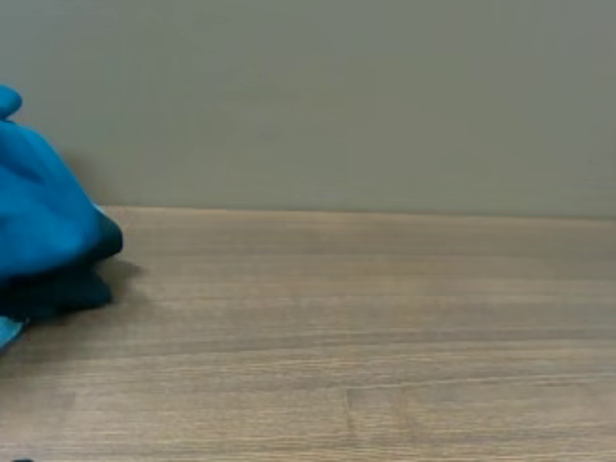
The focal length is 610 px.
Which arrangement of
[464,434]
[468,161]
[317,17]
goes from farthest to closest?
[468,161] → [317,17] → [464,434]

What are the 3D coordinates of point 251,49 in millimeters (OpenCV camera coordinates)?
(-49, -158, 555)

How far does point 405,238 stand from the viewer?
584mm

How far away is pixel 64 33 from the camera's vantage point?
535 millimetres

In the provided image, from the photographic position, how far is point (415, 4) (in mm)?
549

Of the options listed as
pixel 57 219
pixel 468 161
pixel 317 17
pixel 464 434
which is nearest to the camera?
pixel 464 434

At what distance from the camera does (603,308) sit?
49.1 cm

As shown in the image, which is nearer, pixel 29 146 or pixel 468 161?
pixel 29 146

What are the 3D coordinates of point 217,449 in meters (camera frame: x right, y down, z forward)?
(-0.049, 0.118, 0.327)

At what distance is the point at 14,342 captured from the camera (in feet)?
1.32

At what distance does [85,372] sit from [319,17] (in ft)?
1.15

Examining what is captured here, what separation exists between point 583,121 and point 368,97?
22.7 centimetres

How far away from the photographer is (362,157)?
2.007 feet

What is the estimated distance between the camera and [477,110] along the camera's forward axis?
0.60 m

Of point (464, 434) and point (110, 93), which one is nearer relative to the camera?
point (464, 434)

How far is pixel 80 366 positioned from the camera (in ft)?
1.25

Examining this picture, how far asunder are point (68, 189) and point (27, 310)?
8.4 cm

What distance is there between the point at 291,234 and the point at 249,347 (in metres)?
0.18

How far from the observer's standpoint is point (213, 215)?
23.63 inches

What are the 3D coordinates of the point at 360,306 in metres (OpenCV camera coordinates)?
(0.041, 0.059, 0.468)

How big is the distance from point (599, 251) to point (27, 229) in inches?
19.90

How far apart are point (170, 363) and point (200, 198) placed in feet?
0.83

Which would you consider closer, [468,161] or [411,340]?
[411,340]
